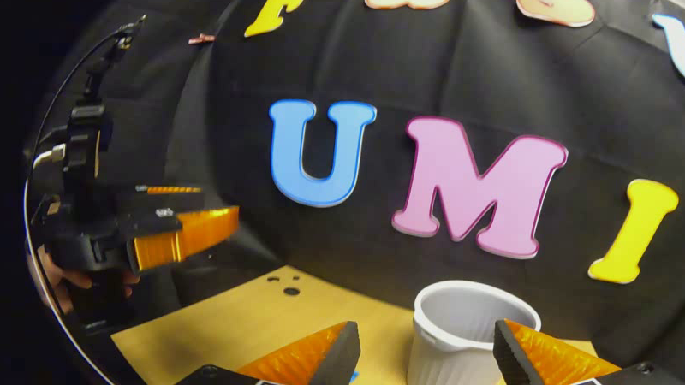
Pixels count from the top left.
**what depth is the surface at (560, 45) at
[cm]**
About 38.3 centimeters.

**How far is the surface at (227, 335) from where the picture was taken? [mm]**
Around 577 millimeters.

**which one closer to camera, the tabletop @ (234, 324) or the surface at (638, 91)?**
The closer one is the surface at (638, 91).

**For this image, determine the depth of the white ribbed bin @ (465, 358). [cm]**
Around 29.6 centimeters.

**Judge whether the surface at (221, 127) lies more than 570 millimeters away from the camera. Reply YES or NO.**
YES

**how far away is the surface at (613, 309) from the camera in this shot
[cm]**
It's roughly 39.0 centimeters from the lens.

